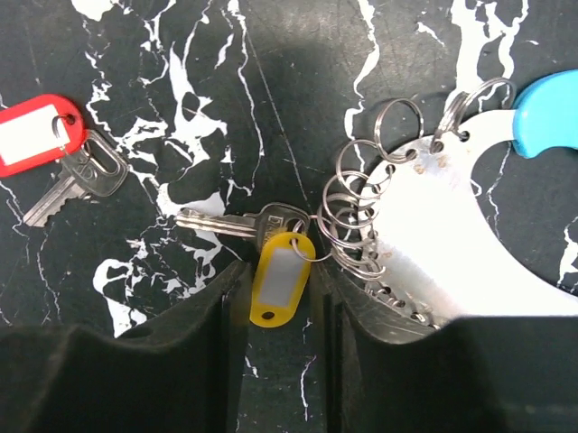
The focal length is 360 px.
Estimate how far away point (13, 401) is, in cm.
2.9
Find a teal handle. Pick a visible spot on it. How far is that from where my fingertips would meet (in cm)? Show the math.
Where the fingertips would meet: at (270, 260), depth ~ 14.9 cm
Teal handle: at (546, 115), depth ~ 12.3 cm
Ahead = object depth - fingertip depth = 12.3 - 14.9 = -2.6 cm
Right of the fingertips ~ 9.8 cm
Down from the fingertips ~ -5.4 cm
Straight-line distance = sqrt(ahead**2 + right**2 + down**2) = sqrt((-2.6)**2 + 9.8**2 + (-5.4)**2) = 11.5 cm
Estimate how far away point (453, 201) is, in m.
0.14
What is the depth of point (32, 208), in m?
0.14
